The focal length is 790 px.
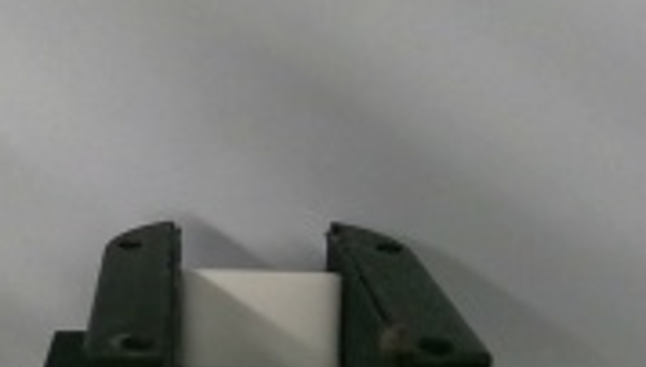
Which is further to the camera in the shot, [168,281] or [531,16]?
[531,16]

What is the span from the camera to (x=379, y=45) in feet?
0.39

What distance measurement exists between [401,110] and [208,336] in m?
0.05

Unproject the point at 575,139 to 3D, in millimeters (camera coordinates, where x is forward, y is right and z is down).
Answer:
(120, 35, -6)

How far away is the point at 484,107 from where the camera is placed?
11.9cm

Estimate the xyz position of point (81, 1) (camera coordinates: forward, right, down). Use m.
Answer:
(0.111, -0.035, -0.026)

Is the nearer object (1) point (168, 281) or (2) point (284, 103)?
(1) point (168, 281)

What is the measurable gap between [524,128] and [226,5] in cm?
4.6

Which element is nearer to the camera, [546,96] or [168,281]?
[168,281]

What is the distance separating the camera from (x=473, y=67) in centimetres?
11.9

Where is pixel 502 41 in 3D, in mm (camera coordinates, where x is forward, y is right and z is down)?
(120, 25, -20)

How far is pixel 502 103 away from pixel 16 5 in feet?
0.23

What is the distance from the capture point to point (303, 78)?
115mm

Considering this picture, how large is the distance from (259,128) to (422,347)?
0.05 meters

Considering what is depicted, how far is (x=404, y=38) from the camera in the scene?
0.12 metres

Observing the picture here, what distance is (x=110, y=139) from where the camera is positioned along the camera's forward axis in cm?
11.0

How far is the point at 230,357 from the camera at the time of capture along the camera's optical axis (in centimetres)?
8.2

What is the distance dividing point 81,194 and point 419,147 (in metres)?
0.05

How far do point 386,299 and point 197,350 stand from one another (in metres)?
0.02

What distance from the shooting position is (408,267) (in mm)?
87

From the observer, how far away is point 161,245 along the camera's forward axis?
0.09m
